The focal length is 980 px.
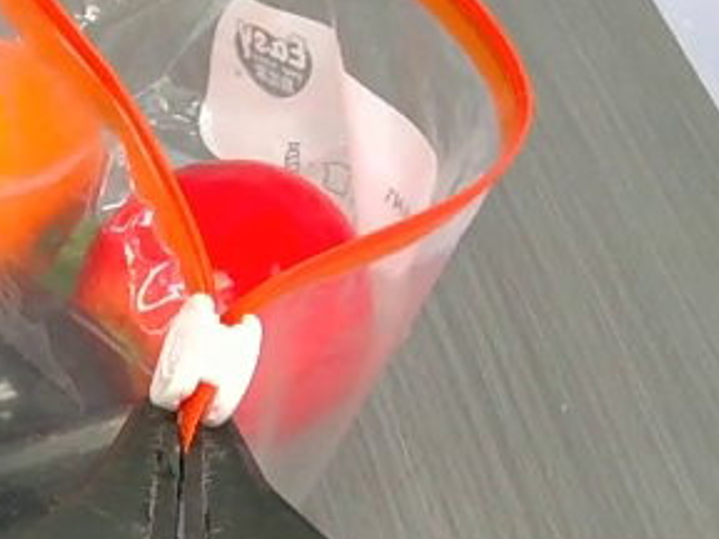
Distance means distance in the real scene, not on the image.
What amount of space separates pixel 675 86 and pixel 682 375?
25.7 cm

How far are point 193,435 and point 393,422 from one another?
1.089 feet

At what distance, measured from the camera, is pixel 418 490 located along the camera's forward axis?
43.7 centimetres

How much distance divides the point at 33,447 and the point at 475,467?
0.294m

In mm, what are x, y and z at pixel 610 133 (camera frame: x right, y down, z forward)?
(158, -87, 665)

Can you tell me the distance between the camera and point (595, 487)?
1.608 ft

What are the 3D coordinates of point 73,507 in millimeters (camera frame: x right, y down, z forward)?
(-29, 24, 95)

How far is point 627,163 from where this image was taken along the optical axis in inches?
25.84

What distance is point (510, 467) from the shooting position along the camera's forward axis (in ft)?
1.544

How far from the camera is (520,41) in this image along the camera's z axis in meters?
0.674

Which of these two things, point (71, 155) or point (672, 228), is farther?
point (672, 228)

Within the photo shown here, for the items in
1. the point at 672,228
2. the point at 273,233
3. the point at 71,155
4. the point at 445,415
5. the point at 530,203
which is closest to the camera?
the point at 71,155

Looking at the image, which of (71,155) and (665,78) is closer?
(71,155)

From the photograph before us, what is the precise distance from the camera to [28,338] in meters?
0.209

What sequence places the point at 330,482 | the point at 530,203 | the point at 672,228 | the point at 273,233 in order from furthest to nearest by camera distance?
the point at 672,228 > the point at 530,203 > the point at 330,482 > the point at 273,233

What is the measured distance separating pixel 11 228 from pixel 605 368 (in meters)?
0.389

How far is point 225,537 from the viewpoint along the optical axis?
0.090m

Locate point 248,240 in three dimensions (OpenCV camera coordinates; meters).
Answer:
(-0.029, -0.007, 0.255)

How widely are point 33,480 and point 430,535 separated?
0.858 feet

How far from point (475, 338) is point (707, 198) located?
0.830 ft

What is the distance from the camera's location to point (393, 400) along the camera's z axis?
1.496 ft

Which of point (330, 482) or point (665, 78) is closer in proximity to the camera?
point (330, 482)

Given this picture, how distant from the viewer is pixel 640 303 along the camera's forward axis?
0.584 m
